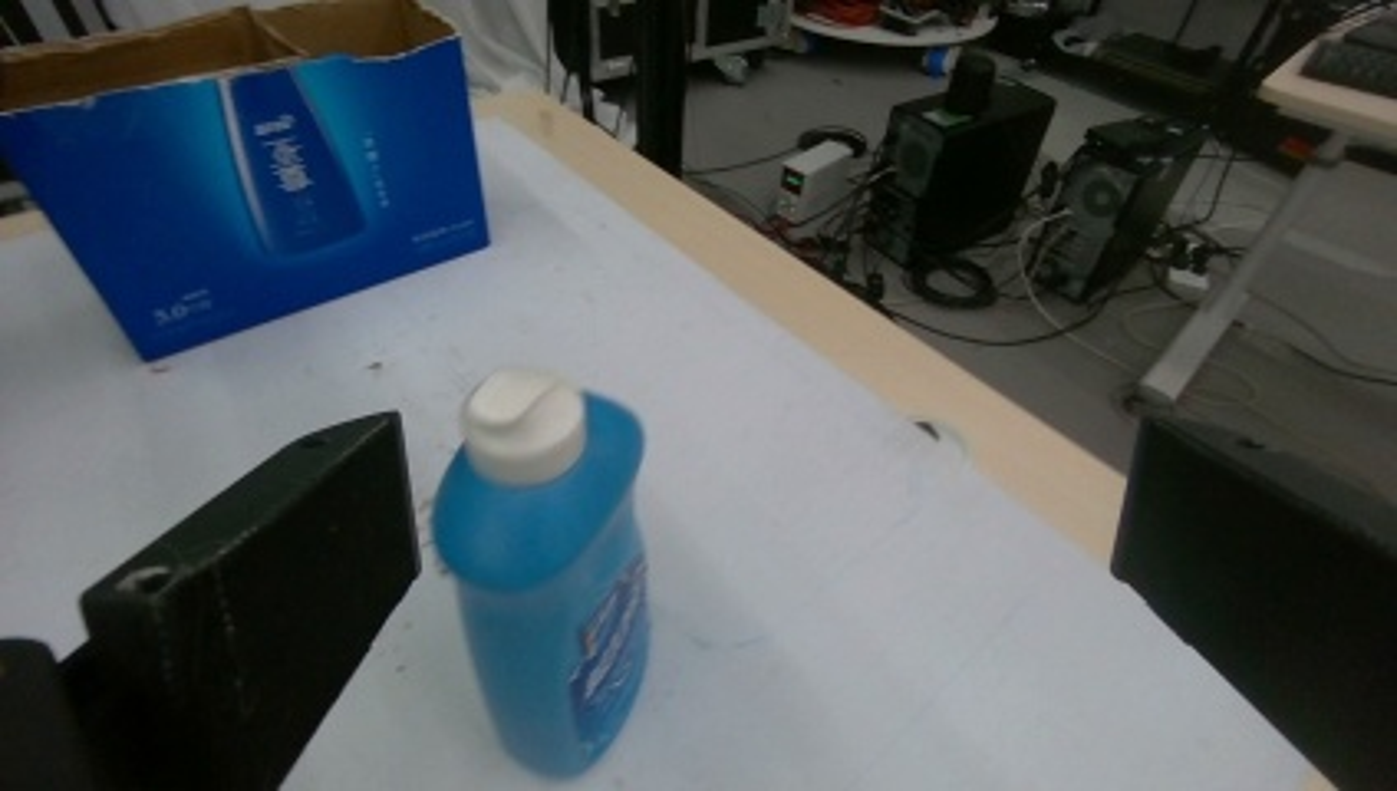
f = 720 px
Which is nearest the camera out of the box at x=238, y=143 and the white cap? The white cap
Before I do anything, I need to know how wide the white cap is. 0.036 m
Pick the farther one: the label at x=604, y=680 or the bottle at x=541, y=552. The label
